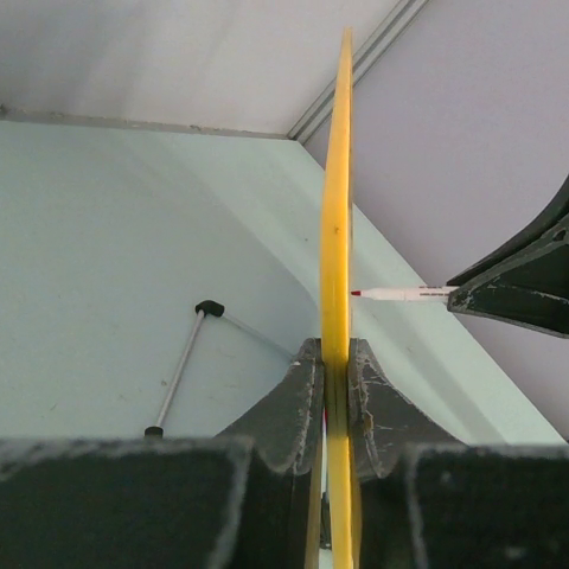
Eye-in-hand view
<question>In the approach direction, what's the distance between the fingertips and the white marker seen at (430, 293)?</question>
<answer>About 131 millimetres along the axis.</answer>
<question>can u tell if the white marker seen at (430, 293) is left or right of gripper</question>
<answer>Hmm, right.</answer>
